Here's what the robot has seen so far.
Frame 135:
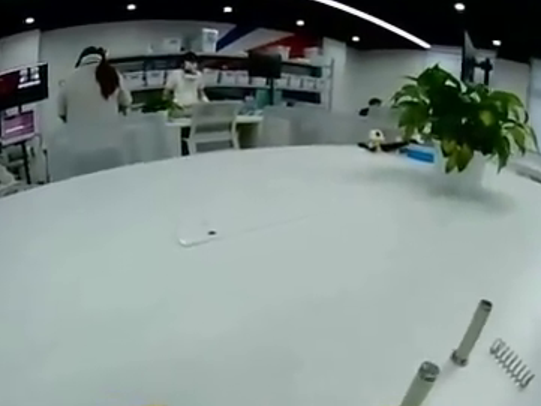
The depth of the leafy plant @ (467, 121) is 0.639 metres.
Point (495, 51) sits 4.192 metres from the camera.
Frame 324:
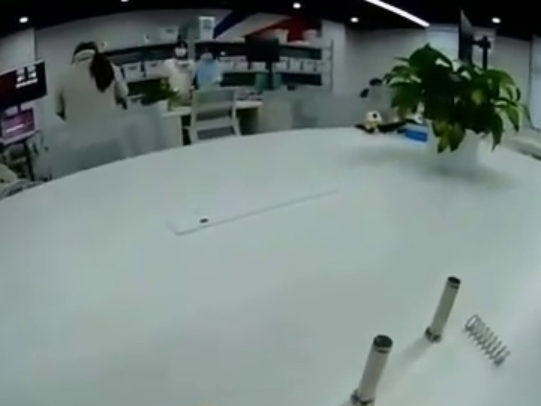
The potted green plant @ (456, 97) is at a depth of 0.638 metres.
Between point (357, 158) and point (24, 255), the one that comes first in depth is point (24, 255).
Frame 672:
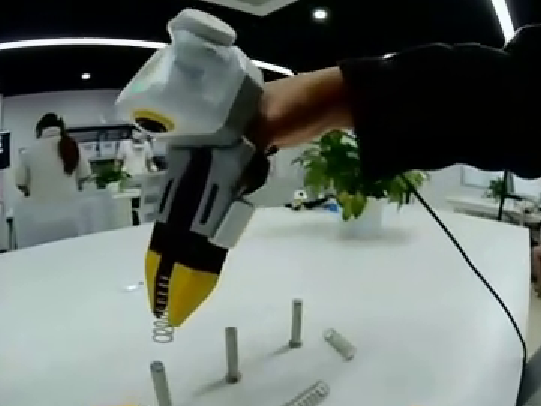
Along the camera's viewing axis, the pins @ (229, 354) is 0.271 metres out.
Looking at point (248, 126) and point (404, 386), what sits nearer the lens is point (248, 126).
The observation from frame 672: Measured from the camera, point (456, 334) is 0.349 metres away.
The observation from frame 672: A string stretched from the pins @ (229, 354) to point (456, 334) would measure 0.305 metres.
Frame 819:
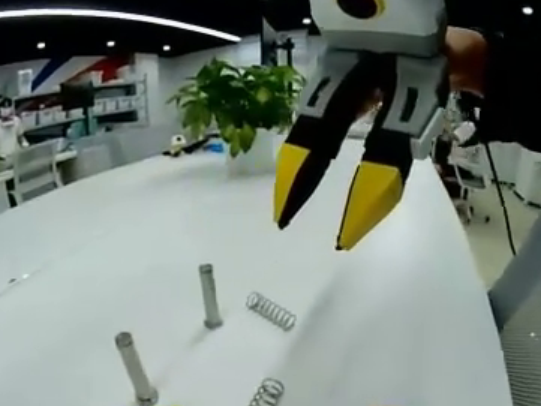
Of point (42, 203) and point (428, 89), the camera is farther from point (42, 203).
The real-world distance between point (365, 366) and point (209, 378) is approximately 0.117 metres.
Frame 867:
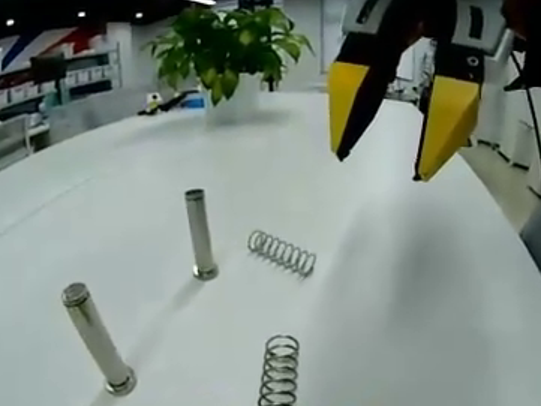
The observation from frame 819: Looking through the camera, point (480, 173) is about 2.544 metres away.
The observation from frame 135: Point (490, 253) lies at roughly 0.401 metres from the camera.
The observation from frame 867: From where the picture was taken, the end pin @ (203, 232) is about 0.190 metres away.
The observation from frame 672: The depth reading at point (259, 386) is 0.268 metres.
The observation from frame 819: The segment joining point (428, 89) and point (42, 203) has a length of 1.006 metres.
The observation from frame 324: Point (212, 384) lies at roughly 0.191 metres from the camera.
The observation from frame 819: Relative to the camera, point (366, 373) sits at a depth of 0.198 metres.
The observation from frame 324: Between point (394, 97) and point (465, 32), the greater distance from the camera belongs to point (465, 32).
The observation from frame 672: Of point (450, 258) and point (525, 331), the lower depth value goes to point (525, 331).
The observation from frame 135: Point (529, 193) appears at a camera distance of 0.954 metres.
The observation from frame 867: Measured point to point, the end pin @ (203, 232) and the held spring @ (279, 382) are 0.101 metres apart.
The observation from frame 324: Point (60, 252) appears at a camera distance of 0.377 metres.
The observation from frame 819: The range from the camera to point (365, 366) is 0.205 metres.
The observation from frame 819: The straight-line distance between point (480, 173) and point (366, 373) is 3.061 metres.
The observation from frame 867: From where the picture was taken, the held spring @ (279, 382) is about 0.124 metres away.
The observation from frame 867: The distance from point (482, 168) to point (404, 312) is 3.989 metres.
